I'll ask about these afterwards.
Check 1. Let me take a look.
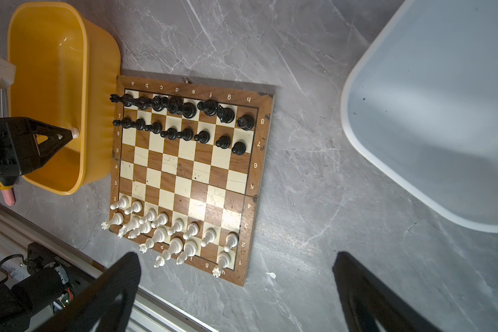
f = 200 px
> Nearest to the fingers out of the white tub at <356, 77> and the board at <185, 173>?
The white tub.
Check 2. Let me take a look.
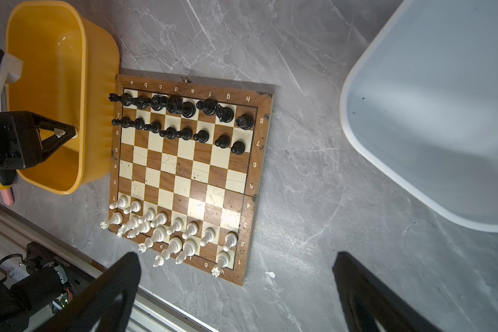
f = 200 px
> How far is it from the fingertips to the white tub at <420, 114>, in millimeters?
231 mm.
